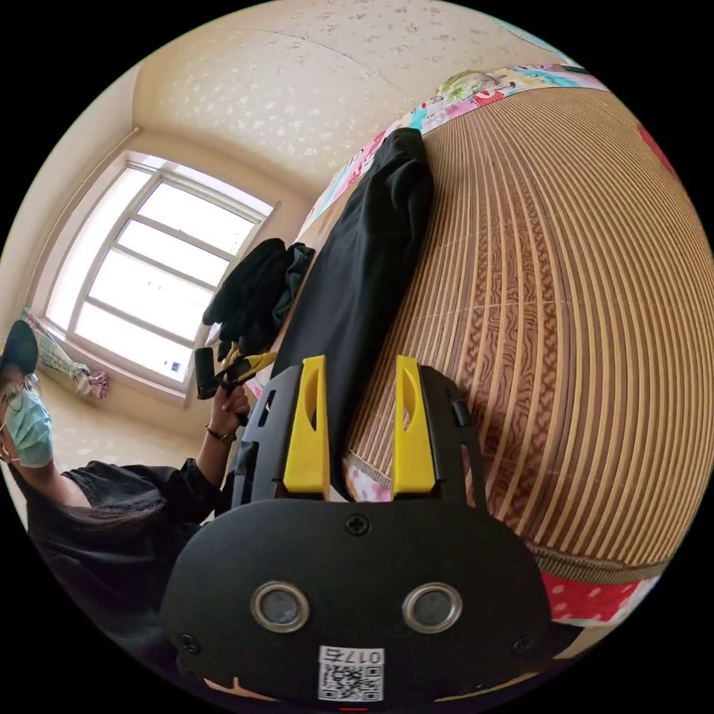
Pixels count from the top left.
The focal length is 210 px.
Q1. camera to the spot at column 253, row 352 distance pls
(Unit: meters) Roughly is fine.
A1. approximately 0.66 meters

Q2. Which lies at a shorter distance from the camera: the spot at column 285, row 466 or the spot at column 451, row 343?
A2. the spot at column 285, row 466

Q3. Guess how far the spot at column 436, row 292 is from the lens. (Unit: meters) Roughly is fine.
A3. approximately 0.19 meters

